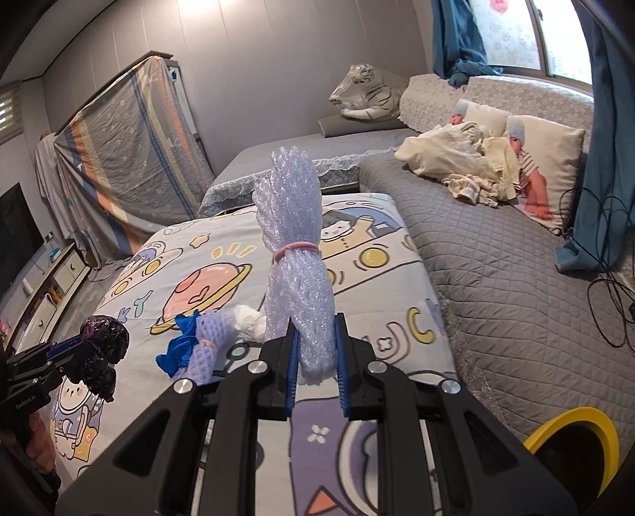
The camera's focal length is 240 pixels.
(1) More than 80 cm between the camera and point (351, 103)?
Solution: Yes.
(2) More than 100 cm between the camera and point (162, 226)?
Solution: Yes.
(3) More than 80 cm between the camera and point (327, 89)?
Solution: Yes.
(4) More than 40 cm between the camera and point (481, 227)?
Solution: Yes.
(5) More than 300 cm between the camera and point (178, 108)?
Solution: No.
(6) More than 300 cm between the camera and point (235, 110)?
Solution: No.
